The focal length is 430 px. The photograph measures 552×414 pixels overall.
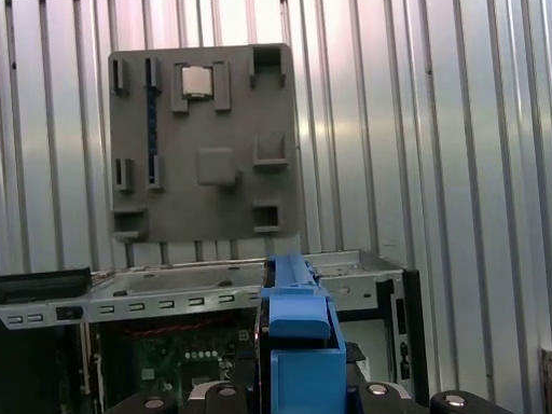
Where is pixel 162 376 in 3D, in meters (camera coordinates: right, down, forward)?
(-0.124, 0.185, 0.467)

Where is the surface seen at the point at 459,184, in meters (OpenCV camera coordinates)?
(0.212, -0.026, 0.496)

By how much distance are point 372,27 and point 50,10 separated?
376 millimetres

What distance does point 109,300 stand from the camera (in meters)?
0.31

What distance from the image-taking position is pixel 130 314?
1.023 ft

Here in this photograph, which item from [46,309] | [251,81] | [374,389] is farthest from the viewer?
[251,81]

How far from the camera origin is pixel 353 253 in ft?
1.59

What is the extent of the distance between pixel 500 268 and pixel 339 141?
0.778 feet

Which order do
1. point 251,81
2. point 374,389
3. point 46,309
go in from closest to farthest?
point 374,389 < point 46,309 < point 251,81

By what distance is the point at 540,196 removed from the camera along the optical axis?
49.7cm

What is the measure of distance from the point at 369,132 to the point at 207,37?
0.711 feet

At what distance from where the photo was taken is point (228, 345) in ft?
1.53

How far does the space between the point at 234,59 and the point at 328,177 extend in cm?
17.1

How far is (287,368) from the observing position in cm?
12.3

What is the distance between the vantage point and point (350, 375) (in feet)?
0.44

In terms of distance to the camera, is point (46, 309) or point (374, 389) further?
point (46, 309)

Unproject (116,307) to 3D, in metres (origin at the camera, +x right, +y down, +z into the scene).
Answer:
(-0.116, 0.074, 0.311)

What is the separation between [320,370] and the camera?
12.3cm

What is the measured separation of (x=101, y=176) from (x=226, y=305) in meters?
0.26

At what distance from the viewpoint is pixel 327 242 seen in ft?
1.61

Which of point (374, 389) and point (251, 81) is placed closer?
point (374, 389)

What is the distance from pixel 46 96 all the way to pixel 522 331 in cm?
61.3
